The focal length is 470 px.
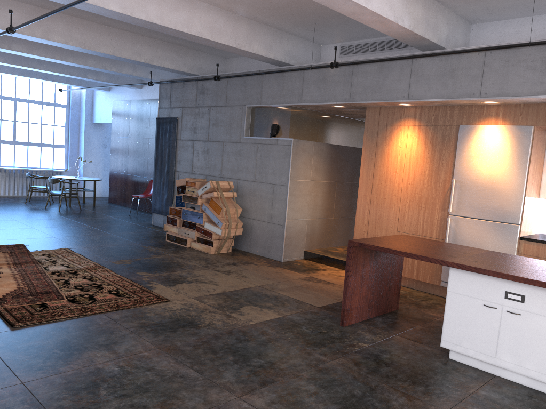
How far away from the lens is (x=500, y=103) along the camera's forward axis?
5949 millimetres

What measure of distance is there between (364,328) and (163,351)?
2.18 meters

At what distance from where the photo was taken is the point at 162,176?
1093 cm

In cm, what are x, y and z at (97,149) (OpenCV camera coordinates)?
(-591, -187, 1630)

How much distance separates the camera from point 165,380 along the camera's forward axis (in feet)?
12.0

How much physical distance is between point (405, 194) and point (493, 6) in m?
2.76

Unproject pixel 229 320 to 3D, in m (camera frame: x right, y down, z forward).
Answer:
(-0.47, 1.25, 5.09)

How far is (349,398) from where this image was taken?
3.55 meters

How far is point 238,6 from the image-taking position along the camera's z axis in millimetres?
7083

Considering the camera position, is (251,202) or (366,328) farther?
(251,202)

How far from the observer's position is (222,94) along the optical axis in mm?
9391

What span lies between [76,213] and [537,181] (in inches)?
412

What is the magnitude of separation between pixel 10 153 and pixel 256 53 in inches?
417

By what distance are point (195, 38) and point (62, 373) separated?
17.1 ft

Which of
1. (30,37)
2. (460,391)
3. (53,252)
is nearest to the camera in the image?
(460,391)

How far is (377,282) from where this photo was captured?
216 inches

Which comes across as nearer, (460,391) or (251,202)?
(460,391)

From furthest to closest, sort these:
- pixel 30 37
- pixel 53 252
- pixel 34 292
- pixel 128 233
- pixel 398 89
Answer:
1. pixel 128 233
2. pixel 30 37
3. pixel 53 252
4. pixel 398 89
5. pixel 34 292

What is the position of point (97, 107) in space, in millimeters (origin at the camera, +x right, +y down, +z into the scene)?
(-5694, -3140, 15725)

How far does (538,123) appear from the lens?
226 inches

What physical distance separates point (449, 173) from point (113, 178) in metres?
11.2

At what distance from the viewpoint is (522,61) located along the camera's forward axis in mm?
5412

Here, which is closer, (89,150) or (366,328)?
(366,328)
